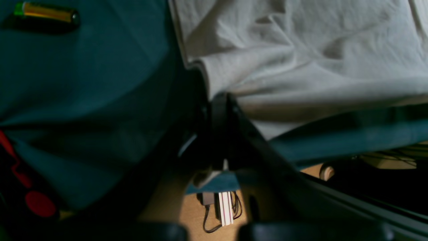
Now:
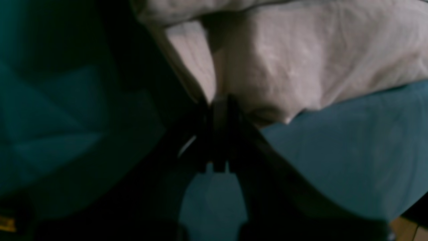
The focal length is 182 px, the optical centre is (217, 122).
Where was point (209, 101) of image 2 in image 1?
on the gripper
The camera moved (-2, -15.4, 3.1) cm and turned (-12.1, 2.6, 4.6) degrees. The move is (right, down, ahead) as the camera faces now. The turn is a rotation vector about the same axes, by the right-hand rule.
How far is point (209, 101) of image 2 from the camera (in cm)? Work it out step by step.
Match in image 1: it moves with the camera, so can't triangulate
Depth ~ 10.3 cm
